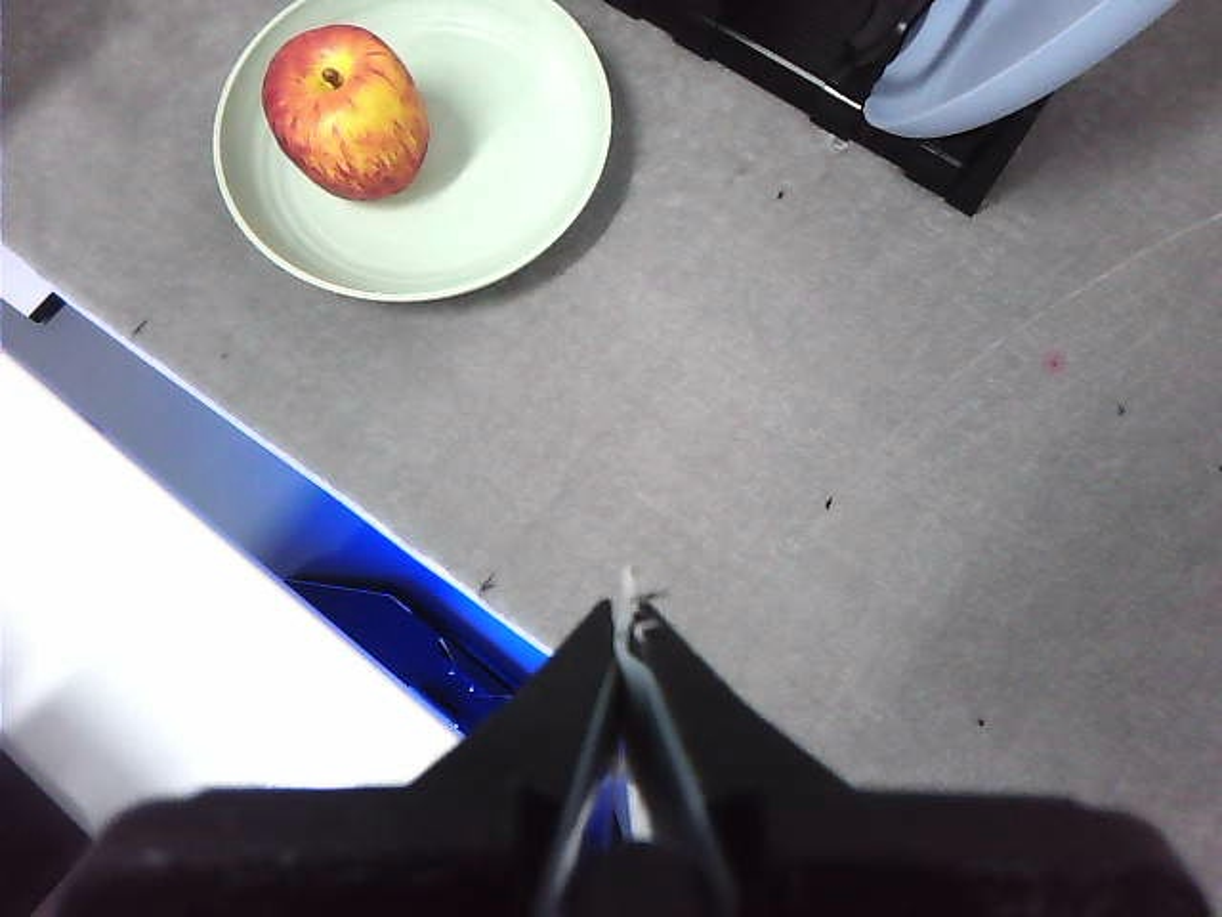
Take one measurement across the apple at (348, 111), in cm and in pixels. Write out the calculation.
Physical span ≈ 6.8 cm
Edge pixels: (296, 164), (400, 60)
Span in the image = √((400 - 296)² + (164 - 60)²) = 147 px
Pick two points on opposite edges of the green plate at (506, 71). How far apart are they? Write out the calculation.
Physical span ≈ 19.1 cm
Edge pixels: (214, 150), (606, 150)
Span in the image = 606 - 214 = 392 px
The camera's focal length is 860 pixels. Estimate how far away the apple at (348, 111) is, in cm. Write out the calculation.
Depth = focal length · physical span / span in the image = 860 · 6.8 / 147 = 39.8 cm
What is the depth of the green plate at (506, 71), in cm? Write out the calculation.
Depth = focal length · physical span / span in the image = 860 · 19.1 / 392 = 41.9 cm
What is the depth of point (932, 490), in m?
0.404
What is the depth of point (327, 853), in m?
0.052
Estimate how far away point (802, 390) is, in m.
0.419
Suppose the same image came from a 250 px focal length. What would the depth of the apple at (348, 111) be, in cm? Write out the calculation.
Depth = focal length · physical span / span in the image = 250 · 6.8 / 147 = 11.6 cm
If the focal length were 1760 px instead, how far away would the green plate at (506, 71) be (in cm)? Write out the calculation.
Depth = focal length · physical span / span in the image = 1760 · 19.1 / 392 = 85.8 cm
